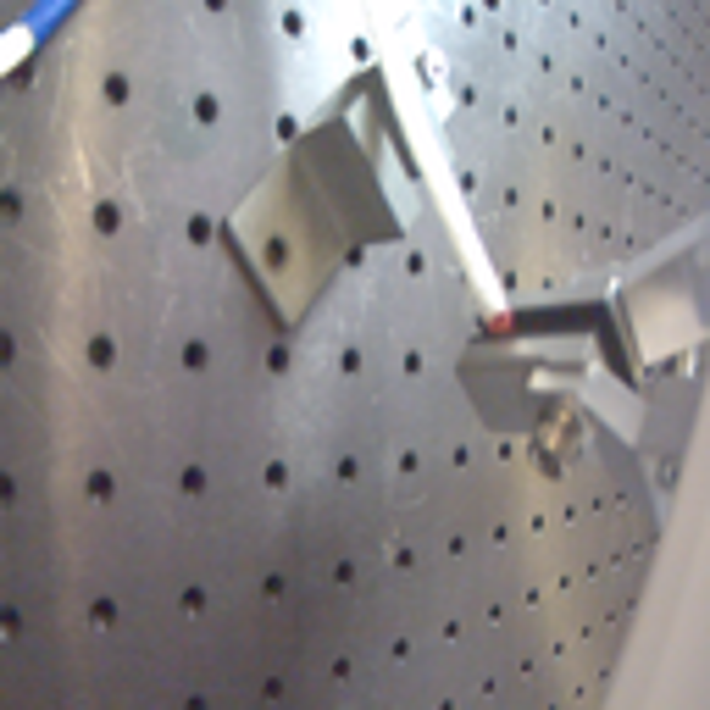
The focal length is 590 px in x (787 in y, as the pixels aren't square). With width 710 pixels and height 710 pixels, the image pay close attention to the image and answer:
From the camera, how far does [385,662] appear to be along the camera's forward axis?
185mm

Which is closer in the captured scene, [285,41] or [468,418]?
[285,41]

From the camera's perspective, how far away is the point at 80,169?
0.12m

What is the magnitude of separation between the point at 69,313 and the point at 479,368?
0.310 ft

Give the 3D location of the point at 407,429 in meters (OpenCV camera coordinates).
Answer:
(0.015, 0.017, 0.187)

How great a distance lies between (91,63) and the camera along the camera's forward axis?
12.4 cm

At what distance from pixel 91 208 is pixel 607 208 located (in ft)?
0.75

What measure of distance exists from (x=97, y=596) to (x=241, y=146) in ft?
0.31

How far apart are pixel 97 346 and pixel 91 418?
0.02 metres

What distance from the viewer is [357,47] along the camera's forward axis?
0.587 ft

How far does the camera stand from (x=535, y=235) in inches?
8.87

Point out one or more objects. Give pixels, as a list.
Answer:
- cable (452, 224)

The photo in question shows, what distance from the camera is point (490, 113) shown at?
208 millimetres

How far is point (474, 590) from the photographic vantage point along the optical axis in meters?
0.21

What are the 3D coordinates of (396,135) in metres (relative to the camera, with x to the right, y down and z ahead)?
(0.010, -0.047, 0.160)

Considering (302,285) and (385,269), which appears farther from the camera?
(385,269)

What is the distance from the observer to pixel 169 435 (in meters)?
0.14

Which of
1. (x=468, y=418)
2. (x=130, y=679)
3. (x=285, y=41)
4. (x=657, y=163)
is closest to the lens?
(x=130, y=679)
